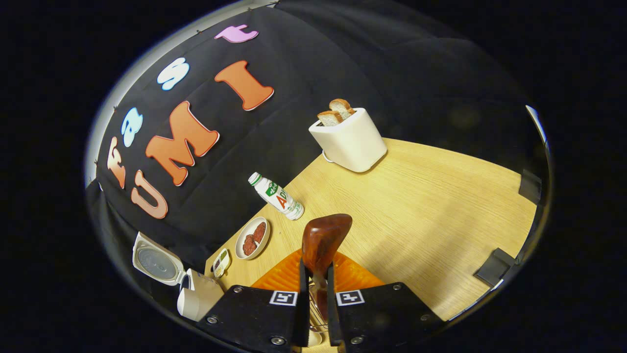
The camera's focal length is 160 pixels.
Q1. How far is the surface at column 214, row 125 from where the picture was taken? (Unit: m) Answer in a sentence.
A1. Along the camera's viewing axis, the surface at column 214, row 125 is 0.540 meters out.

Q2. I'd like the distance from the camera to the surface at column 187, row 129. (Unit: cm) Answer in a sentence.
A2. The surface at column 187, row 129 has a depth from the camera of 48.6 centimeters.

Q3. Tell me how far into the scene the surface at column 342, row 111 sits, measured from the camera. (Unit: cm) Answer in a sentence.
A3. The surface at column 342, row 111 is at a depth of 33.7 centimeters.

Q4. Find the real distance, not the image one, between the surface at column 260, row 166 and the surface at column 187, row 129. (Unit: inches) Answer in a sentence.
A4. Measured point to point, the surface at column 260, row 166 and the surface at column 187, row 129 are 16.7 inches apart.

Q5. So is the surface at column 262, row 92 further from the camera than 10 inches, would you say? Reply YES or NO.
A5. YES

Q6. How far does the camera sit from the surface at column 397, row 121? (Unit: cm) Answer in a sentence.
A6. From the lens, the surface at column 397, row 121 is about 70.8 centimeters away.

